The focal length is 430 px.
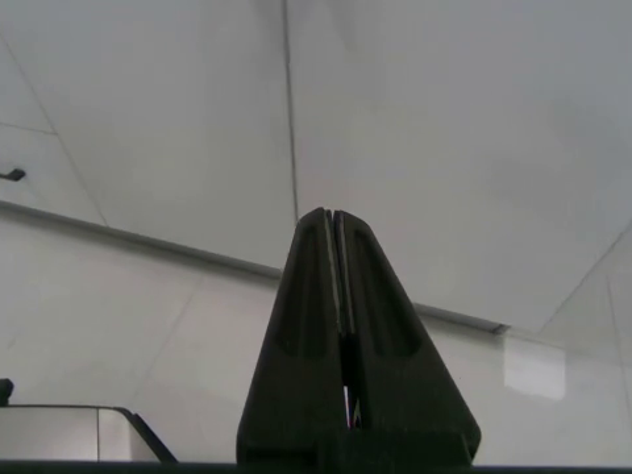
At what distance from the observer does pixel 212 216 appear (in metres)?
0.741

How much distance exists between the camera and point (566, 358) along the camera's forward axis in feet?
2.600

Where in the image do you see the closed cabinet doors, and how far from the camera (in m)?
(408, 132), 0.530 m

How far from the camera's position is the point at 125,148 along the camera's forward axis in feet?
2.165

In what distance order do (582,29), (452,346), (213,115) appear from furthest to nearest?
1. (452,346)
2. (213,115)
3. (582,29)

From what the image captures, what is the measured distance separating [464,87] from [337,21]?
0.501ft

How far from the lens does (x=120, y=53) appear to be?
1.742 feet

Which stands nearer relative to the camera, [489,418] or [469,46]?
[469,46]

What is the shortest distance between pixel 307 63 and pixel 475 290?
1.517 feet

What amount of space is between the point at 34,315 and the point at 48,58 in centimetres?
51.0

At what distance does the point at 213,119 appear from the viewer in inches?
22.78

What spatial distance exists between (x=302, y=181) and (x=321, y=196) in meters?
0.039

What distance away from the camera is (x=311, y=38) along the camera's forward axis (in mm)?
467

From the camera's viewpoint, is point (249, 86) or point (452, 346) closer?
point (249, 86)

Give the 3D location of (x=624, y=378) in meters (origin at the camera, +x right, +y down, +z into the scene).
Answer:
(0.544, 0.250, 0.774)

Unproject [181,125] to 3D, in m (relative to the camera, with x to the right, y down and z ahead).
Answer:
(-0.190, -0.157, 0.599)

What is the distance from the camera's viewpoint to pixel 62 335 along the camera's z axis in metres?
0.796

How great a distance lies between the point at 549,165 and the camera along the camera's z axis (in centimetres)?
51.7
